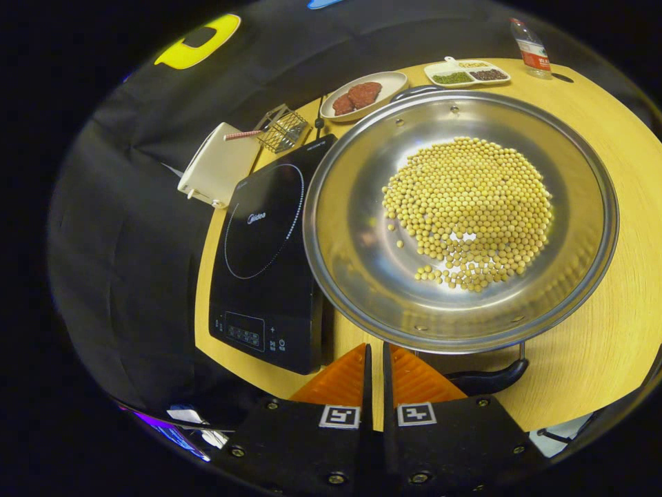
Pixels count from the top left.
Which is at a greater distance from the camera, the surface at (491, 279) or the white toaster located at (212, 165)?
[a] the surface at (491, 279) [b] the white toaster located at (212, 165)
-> b
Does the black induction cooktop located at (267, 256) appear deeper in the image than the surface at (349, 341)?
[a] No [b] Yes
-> b
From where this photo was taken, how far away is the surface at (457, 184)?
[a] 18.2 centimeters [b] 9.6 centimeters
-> a
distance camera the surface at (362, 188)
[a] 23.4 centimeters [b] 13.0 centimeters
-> a
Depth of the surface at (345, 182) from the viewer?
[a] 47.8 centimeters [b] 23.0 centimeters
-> b
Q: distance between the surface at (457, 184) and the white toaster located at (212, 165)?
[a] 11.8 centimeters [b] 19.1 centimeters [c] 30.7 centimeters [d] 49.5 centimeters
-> d
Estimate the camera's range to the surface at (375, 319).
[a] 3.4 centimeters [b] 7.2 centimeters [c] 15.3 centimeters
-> c
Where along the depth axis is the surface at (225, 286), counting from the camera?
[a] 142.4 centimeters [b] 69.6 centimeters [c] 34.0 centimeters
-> c
